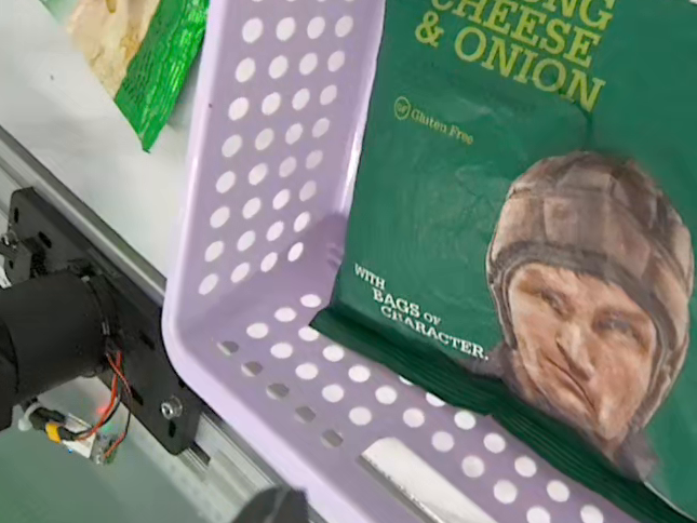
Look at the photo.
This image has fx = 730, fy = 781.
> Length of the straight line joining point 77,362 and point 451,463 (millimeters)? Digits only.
281
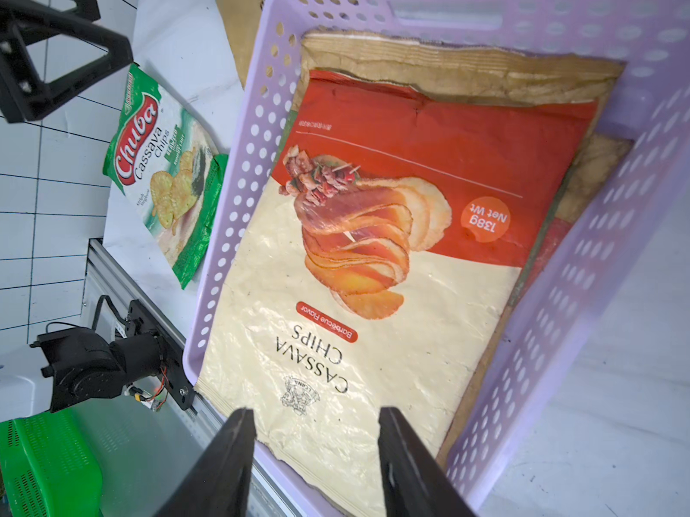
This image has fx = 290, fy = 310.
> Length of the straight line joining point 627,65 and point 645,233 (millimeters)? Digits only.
99
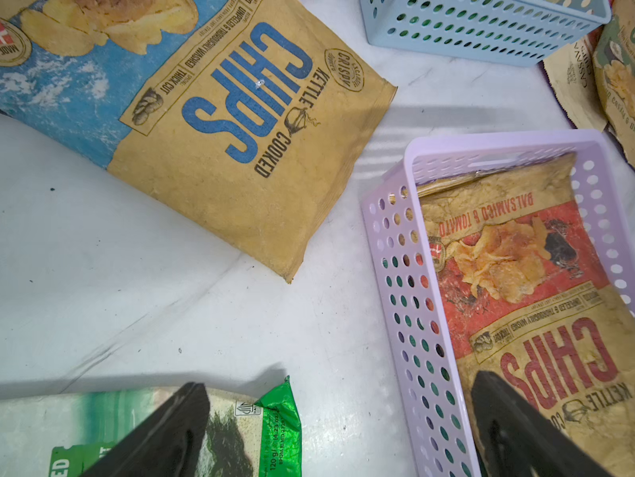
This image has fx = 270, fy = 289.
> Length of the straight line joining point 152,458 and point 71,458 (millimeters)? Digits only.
147
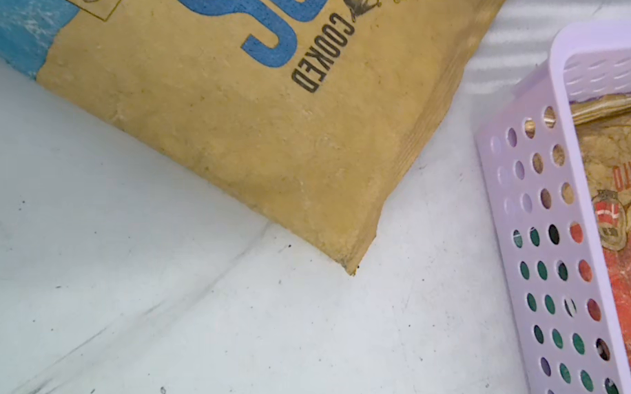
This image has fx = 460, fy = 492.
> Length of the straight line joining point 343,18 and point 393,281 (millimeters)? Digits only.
116
